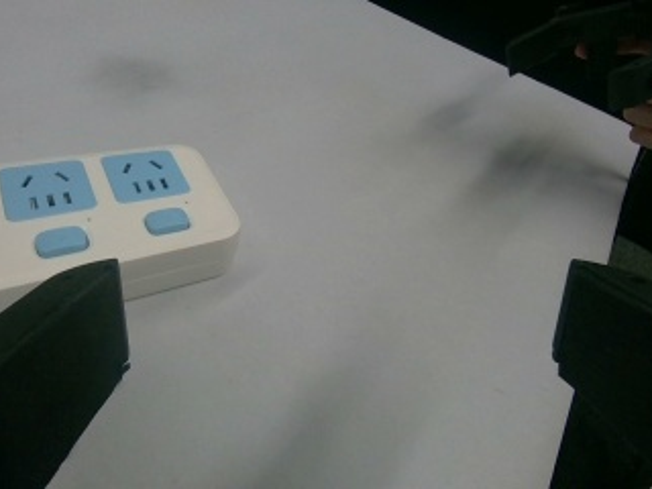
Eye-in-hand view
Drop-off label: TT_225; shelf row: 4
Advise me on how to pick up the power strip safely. Grip it by its plastic sides with dry hands or jaws, keeping anything from poking into the socket holes.
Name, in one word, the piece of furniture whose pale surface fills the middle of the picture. Table
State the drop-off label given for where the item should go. The drop-off label is TT_225.
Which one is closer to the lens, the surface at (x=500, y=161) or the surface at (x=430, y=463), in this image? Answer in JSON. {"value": "surface at (x=430, y=463)"}
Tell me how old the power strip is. I can't tell the power strip's age from a photo.
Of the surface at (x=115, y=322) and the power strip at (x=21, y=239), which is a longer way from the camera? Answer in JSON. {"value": "power strip at (x=21, y=239)"}
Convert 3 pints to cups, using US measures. 6 cups
